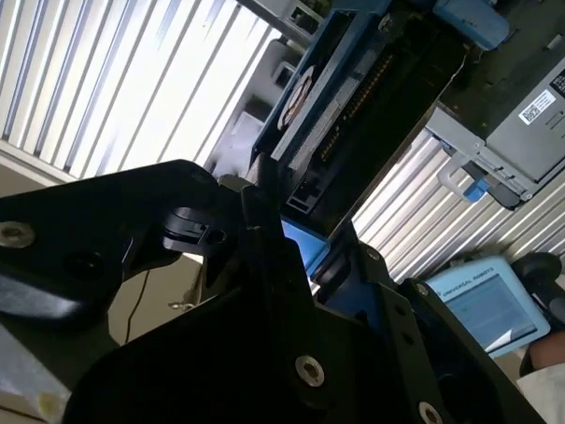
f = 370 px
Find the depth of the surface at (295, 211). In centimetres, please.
About 13.7 cm.
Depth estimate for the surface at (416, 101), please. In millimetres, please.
About 118 mm.
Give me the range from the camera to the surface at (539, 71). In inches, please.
About 11.1 in.
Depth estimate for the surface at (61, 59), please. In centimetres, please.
About 42.8 cm.
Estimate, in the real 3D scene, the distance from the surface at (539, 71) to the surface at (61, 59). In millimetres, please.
About 487 mm.
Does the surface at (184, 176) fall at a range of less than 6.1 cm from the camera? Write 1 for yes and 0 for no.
0
